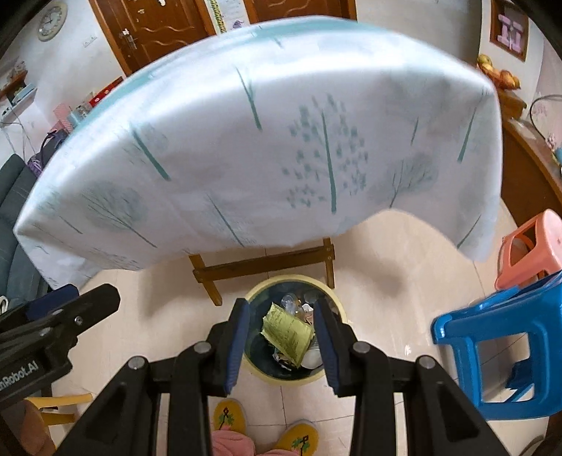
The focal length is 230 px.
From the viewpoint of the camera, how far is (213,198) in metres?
0.200

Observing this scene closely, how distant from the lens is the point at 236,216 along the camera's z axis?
225 millimetres

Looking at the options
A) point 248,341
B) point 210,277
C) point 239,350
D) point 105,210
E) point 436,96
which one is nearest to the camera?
point 239,350

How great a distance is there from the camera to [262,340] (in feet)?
1.799

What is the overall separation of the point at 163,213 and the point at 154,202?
1.9 cm

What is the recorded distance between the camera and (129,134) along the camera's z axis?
13.2cm

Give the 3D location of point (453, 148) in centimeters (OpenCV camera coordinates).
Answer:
(17.8, -8.7, 17.2)

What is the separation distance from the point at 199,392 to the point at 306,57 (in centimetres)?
19.7

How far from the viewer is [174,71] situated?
8.67 inches

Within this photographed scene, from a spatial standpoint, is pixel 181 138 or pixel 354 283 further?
pixel 354 283

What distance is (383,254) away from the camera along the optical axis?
0.714 m

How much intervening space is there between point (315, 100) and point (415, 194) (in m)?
0.185

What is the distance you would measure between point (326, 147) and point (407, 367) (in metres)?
0.154

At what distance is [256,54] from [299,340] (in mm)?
520

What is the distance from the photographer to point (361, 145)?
6.58 inches

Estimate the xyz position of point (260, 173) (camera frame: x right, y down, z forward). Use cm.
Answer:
(-1.6, -4.5, 18.0)

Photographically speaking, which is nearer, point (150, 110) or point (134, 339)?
point (150, 110)

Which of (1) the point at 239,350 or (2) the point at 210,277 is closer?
(1) the point at 239,350

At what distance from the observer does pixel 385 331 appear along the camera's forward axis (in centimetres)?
57.9

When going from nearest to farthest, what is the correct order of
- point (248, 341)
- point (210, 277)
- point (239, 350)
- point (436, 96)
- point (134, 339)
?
point (239, 350)
point (436, 96)
point (248, 341)
point (210, 277)
point (134, 339)

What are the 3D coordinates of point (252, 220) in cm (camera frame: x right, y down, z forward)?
(-3.0, -0.8, 23.3)

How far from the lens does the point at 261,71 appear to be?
12.4cm

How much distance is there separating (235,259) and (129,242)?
1.921 feet
